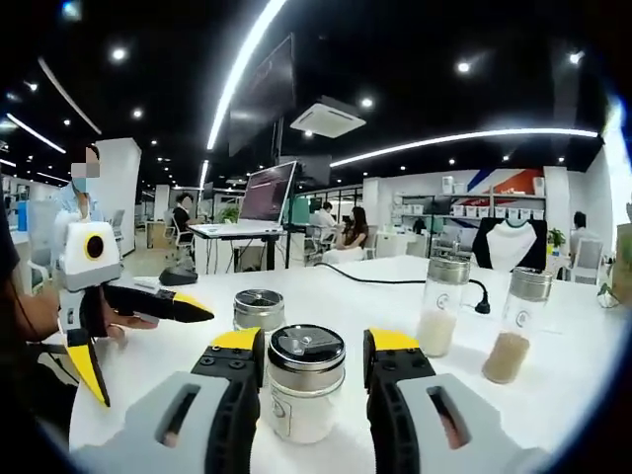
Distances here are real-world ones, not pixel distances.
> How far is point (189, 334) away from point (475, 351)? Reply in plain English.
45.4 centimetres or so.
> What depth would a depth sensor at the camera report for point (167, 358)? Reply in plain English.
Roughly 18.5 centimetres from the viewpoint.
> Are the camera and point (475, 351) less than 9 centimetres apart?
No.
> how far apart point (169, 346) and point (172, 366)
Reply in plain English.
Around 5.5 centimetres, point to point.
> Check whether the distance from the camera to point (178, 343) exceeds 37 centimetres.
No.
> Is point (189, 334) more remote from the camera than point (172, 366)?
Yes.
> Is point (354, 390) more distant from the camera than 7.9 centimetres?
Yes.
